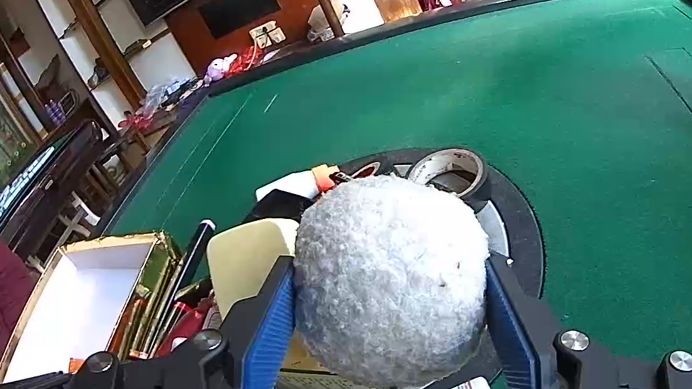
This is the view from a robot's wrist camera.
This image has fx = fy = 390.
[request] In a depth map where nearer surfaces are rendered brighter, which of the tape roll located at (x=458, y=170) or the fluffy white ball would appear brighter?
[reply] The fluffy white ball.
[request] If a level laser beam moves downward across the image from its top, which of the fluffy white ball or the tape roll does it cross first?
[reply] The tape roll.
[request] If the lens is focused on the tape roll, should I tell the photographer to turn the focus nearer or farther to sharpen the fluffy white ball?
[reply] Nearer.
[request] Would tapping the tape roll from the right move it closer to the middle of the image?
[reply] Yes.
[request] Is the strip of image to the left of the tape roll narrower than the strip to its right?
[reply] No.
